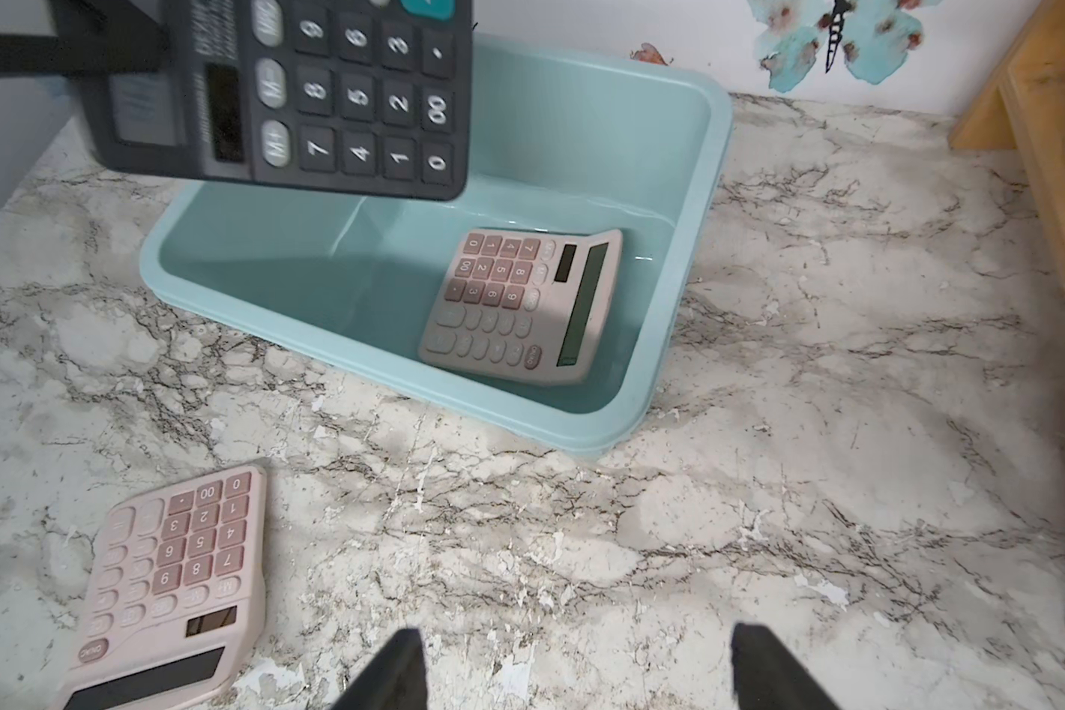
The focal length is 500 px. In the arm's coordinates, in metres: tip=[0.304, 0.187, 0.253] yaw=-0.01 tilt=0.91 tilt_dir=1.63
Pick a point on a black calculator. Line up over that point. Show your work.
Black calculator: pixel (310, 88)
Where the gripper would land: (600, 639)
Gap right in the picture ≈ -0.102 m
Gap up in the picture ≈ 0.179 m
Picture right, in the arm's axes = (cos(yaw), sin(yaw)) = (cos(-0.01), sin(-0.01)) = (1.000, -0.010)
Picture up, in the arm's axes = (-sin(yaw), cos(yaw)) = (0.010, 1.000)
Move = gap right × picture right + gap up × picture up = -0.102 × (1.000, -0.010) + 0.179 × (0.010, 1.000) = (-0.100, 0.180) m
New position = tip + move = (0.304, 0.187) + (-0.100, 0.180) = (0.204, 0.367) m
Length of the move = √((-0.100)² + 0.180²) = 0.206 m
Lined up to begin with (within 0.02 m)? 0.206 ≥ 0.02, so no
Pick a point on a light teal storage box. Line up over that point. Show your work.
Light teal storage box: pixel (599, 138)
Where the gripper would land: (600, 639)
Gap right in the picture ≈ 0.007 m
Gap up in the picture ≈ 0.280 m
Picture right, in the arm's axes = (cos(yaw), sin(yaw)) = (cos(-0.01), sin(-0.01)) = (1.000, -0.010)
Picture up, in the arm's axes = (-sin(yaw), cos(yaw)) = (0.010, 1.000)
Move = gap right × picture right + gap up × picture up = 0.007 × (1.000, -0.010) + 0.280 × (0.010, 1.000) = (0.010, 0.280) m
New position = tip + move = (0.304, 0.187) + (0.010, 0.280) = (0.314, 0.467) m
Length of the move = √(0.010² + 0.280²) = 0.280 m
Lined up to begin with (within 0.02 m)? 0.280 ≥ 0.02, so no
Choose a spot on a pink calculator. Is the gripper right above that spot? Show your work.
Pink calculator: pixel (170, 625)
Where the gripper would land: (600, 639)
Gap right in the picture ≈ -0.269 m
Gap up in the picture ≈ 0.004 m
Picture right, in the arm's axes = (cos(yaw), sin(yaw)) = (cos(-0.01), sin(-0.01)) = (1.000, -0.010)
Picture up, in the arm's axes = (-sin(yaw), cos(yaw)) = (0.010, 1.000)
Move = gap right × picture right + gap up × picture up = -0.269 × (1.000, -0.010) + 0.004 × (0.010, 1.000) = (-0.269, 0.007) m
New position = tip + move = (0.304, 0.187) + (-0.269, 0.007) = (0.035, 0.194) m
Length of the move = √((-0.269)² + 0.007²) = 0.269 m
Lined up (within 0.02 m)? 0.269 ≥ 0.02, so no
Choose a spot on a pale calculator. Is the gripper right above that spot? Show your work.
Pale calculator: pixel (525, 294)
Where the gripper would land: (600, 639)
Gap right in the picture ≈ -0.051 m
Gap up in the picture ≈ 0.217 m
Picture right, in the arm's axes = (cos(yaw), sin(yaw)) = (cos(-0.01), sin(-0.01)) = (1.000, -0.010)
Picture up, in the arm's axes = (-sin(yaw), cos(yaw)) = (0.010, 1.000)
Move = gap right × picture right + gap up × picture up = -0.051 × (1.000, -0.010) + 0.217 × (0.010, 1.000) = (-0.049, 0.218) m
New position = tip + move = (0.304, 0.187) + (-0.049, 0.218) = (0.255, 0.405) m
Length of the move = √((-0.049)² + 0.218²) = 0.223 m
Lined up (within 0.02 m)? 0.223 ≥ 0.02, so no
